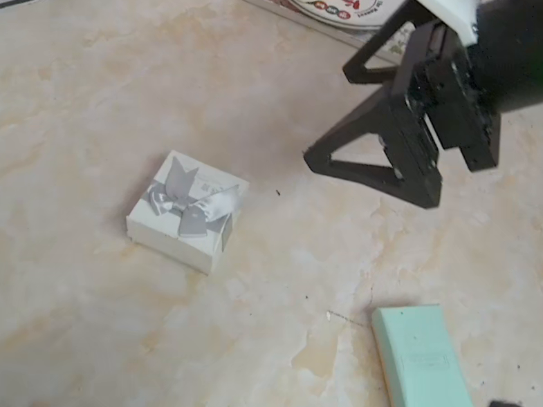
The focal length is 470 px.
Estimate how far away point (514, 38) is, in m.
0.227
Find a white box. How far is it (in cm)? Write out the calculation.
Pixel: (187, 210)
Endpoints: (165, 254), (206, 165)
Size in pixels = √((206 − 165)² + (254 − 165)²) = 98 px
Physical size ≈ 7.7 cm
Depth = focal length × physical size ÷ size in pixels = 470 × 7.7 ÷ 98 = 36.9 cm
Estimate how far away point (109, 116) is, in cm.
46.0
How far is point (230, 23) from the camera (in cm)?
56.8
